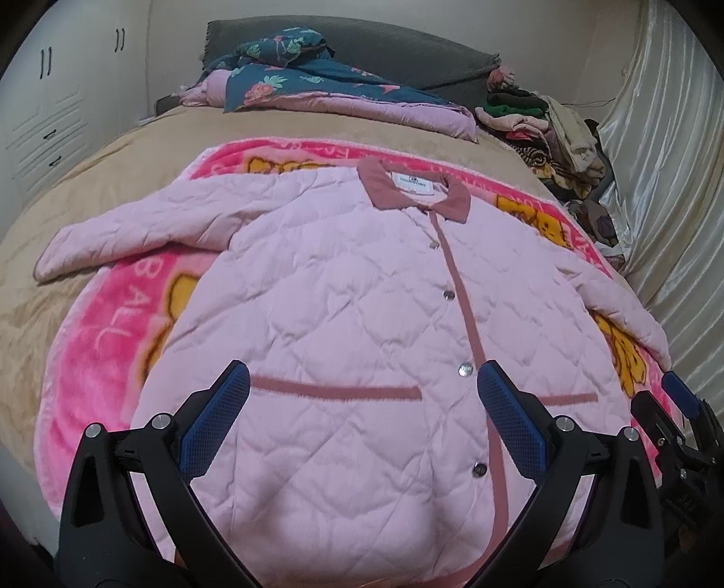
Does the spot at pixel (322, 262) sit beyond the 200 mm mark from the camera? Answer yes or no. yes
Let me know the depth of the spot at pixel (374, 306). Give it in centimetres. The camera is 28.2 cm from the spot at pixel (374, 306).
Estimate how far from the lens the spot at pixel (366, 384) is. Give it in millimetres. Its depth is about 219 mm.
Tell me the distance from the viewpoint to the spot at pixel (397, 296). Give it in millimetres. The spot at pixel (397, 296) sits about 298 mm away.
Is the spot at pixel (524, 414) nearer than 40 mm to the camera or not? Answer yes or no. no
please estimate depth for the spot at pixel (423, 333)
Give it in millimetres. About 266 mm.
